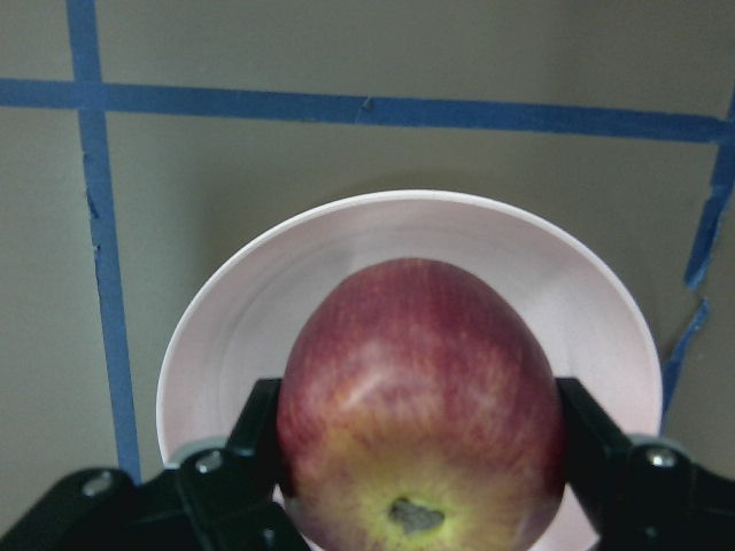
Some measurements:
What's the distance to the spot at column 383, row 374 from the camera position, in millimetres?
114 millimetres

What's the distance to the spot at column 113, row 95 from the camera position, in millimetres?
195 millimetres

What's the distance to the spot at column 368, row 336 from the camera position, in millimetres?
120 millimetres

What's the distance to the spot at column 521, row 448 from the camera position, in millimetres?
113 millimetres

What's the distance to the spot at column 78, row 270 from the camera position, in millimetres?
216 millimetres

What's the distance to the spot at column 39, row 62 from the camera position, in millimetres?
191 millimetres

